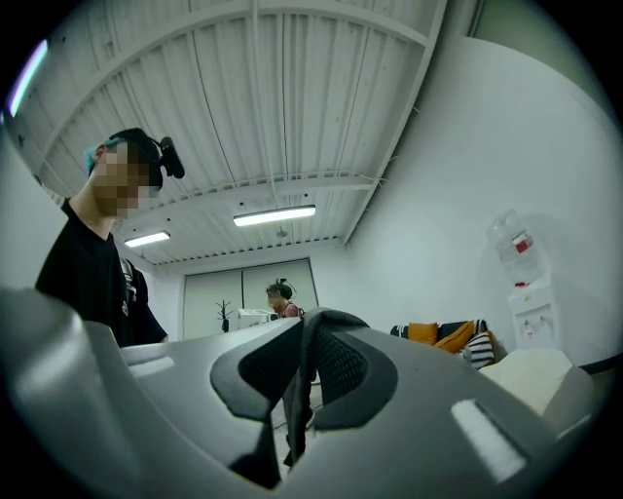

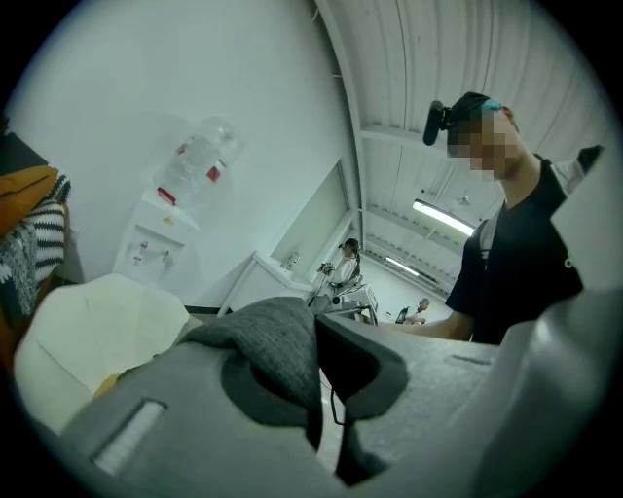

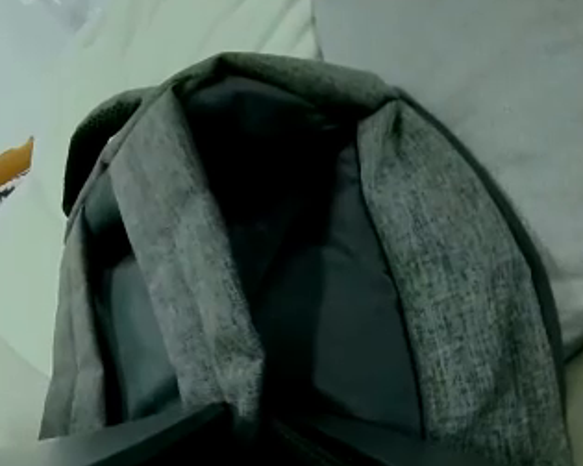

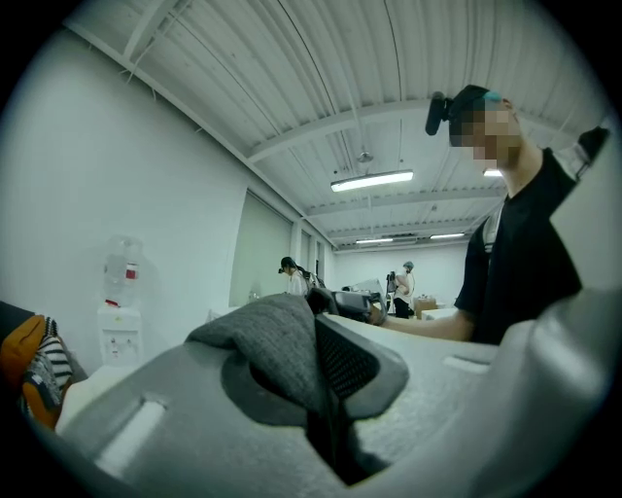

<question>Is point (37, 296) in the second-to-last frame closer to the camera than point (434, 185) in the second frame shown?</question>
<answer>Yes.</answer>
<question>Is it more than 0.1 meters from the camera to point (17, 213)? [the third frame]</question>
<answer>Yes.</answer>
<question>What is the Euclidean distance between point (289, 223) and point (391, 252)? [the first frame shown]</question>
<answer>About 1.94 meters.</answer>
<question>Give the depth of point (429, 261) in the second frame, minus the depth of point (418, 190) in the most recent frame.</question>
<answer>1.11 meters.</answer>
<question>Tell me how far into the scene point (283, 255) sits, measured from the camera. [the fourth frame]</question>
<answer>About 3.09 meters.</answer>
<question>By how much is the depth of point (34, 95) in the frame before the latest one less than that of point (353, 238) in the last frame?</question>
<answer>4.03 meters.</answer>
